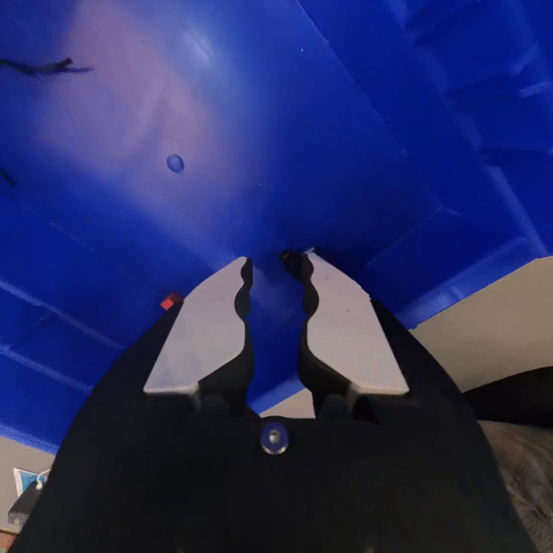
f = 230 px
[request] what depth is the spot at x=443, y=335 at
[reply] 19.1 cm
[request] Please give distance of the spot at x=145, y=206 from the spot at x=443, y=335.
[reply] 24.4 cm
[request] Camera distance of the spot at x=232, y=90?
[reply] 11.6 cm
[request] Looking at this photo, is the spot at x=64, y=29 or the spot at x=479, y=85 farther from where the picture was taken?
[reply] the spot at x=64, y=29
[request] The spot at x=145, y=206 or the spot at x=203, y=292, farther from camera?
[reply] the spot at x=145, y=206
